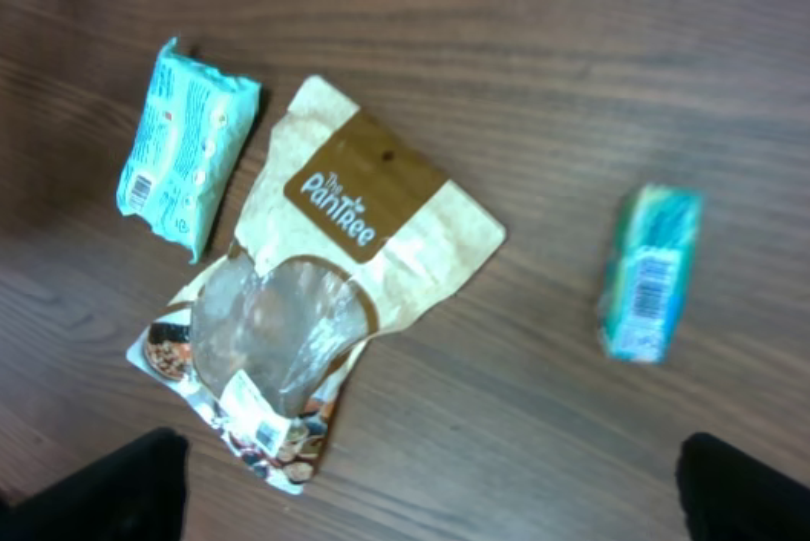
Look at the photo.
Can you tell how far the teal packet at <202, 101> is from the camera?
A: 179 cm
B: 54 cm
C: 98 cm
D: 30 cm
D
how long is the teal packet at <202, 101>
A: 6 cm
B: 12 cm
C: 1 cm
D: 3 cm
B
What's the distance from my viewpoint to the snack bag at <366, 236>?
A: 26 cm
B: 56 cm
A
